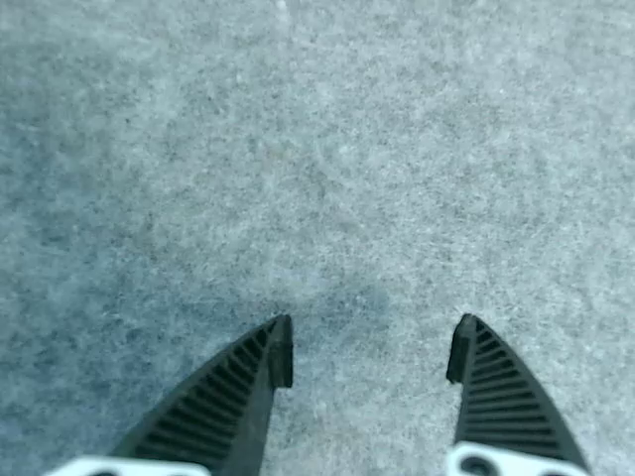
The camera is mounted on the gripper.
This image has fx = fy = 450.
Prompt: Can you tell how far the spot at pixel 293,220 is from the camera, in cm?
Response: 15.3 centimeters

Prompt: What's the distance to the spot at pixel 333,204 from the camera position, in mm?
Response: 156 millimeters

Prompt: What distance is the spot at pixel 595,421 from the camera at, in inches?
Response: 5.8 inches

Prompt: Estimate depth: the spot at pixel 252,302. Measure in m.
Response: 0.143 meters

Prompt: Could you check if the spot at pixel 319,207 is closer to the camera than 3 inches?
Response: no

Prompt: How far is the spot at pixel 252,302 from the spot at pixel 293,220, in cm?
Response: 3.1 centimeters

